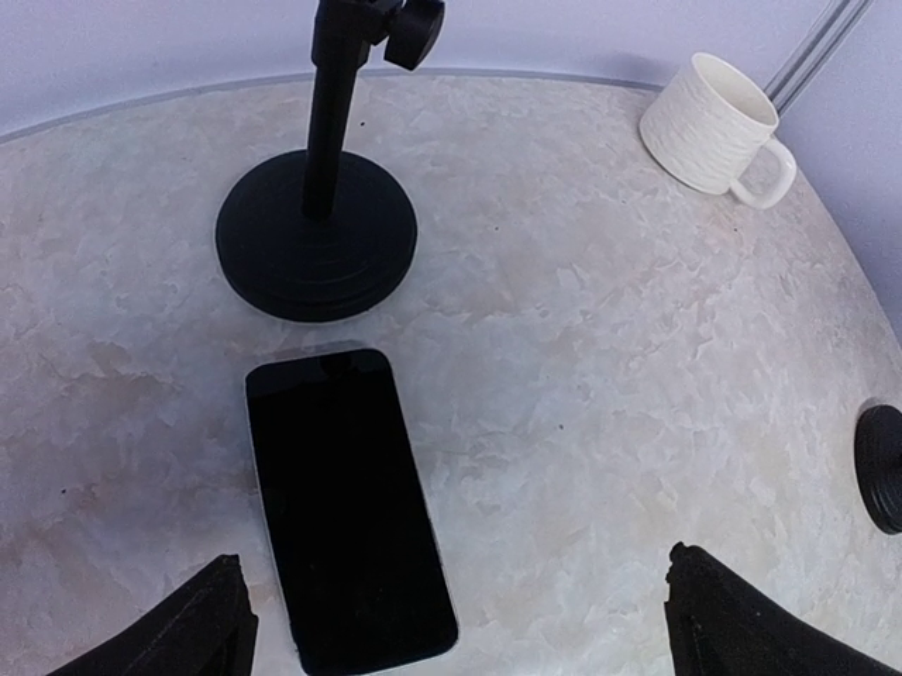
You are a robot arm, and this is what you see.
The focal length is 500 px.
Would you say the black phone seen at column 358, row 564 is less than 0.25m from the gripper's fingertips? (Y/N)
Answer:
Y
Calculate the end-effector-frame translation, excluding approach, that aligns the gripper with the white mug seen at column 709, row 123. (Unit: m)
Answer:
Slide 0.195m to the right and 0.094m up.
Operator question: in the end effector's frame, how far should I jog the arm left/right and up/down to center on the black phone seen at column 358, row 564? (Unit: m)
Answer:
You'd move 0.040m to the left and 0.084m down.
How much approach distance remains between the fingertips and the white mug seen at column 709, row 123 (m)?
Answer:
0.295m forward.
